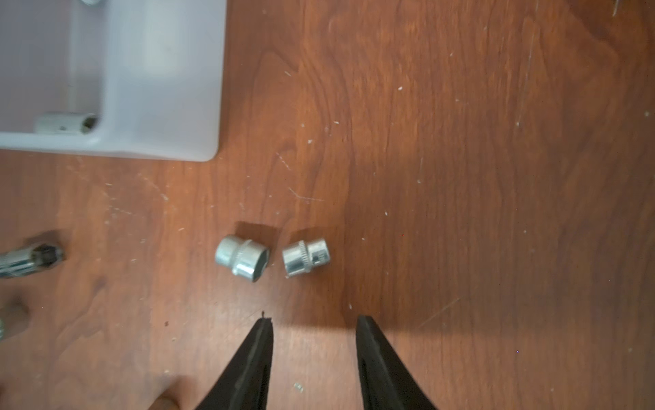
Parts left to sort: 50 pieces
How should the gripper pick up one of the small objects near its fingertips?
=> Line the fingers up on opposite sides of its round body and close them gently so it doesn't roll away.
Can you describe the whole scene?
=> Several small, shiny metal cylinders lie on a reddish-brown wooden surface with a few light scratches. Part of a pale, translucent bin is at the top left with a similar metal piece inside. Two dark gripper fingers reach in from the bottom.
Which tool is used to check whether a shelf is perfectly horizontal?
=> A spirit level
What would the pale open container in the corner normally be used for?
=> It is normally used to hold and sort small items.
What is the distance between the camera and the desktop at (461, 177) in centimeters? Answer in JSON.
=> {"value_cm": 12.3}
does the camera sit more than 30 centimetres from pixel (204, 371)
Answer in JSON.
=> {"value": false}
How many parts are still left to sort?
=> 50 pieces
